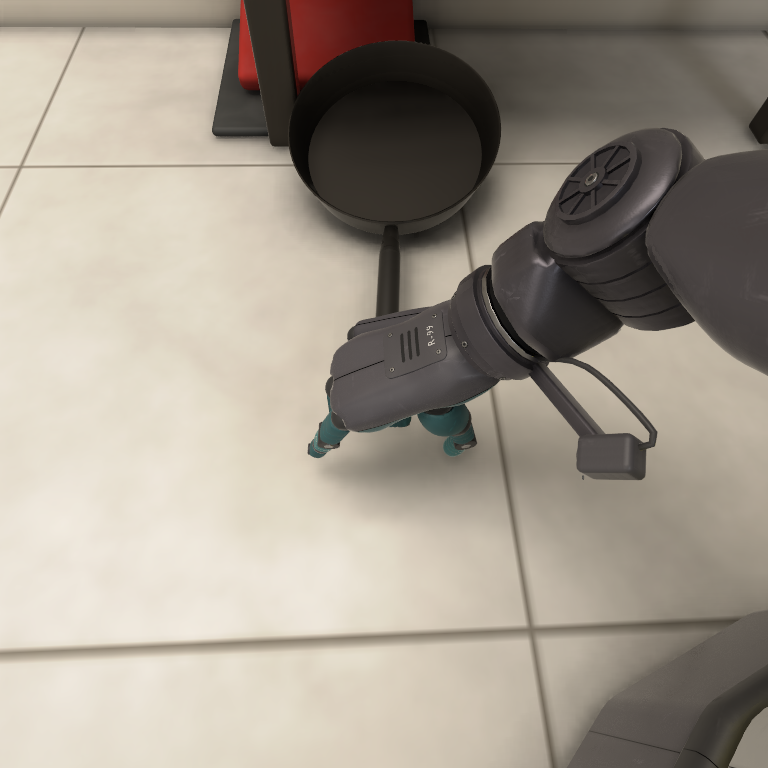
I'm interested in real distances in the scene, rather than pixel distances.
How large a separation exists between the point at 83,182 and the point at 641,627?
2.267ft

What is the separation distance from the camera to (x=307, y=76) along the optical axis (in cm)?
63.3

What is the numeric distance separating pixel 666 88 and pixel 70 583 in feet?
2.88

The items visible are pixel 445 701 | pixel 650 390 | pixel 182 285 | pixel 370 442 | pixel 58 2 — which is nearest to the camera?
pixel 445 701

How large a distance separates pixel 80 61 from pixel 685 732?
925 millimetres

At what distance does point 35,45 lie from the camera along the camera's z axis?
2.343 ft

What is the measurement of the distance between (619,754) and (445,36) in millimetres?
846

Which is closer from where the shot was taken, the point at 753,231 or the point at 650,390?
the point at 753,231

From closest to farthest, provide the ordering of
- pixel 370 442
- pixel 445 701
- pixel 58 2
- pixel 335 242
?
pixel 445 701, pixel 370 442, pixel 335 242, pixel 58 2

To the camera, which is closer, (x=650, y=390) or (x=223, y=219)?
(x=650, y=390)

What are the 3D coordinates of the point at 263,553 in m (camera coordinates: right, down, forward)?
(-0.091, 0.127, 0.390)

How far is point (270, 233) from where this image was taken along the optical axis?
0.55 metres

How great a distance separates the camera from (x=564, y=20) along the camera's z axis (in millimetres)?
758

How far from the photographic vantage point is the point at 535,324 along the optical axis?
24.3cm

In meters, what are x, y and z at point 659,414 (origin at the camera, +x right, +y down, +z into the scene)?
(0.242, 0.027, 0.456)

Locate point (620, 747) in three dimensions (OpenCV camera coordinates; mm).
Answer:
(120, 185, 264)

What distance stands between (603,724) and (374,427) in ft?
0.71

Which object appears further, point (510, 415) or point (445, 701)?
point (510, 415)

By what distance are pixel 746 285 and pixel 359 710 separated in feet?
1.09

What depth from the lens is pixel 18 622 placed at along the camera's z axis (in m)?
0.36

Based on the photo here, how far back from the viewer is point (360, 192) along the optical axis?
1.854ft

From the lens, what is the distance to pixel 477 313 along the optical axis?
261 millimetres

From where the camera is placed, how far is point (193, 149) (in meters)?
0.61
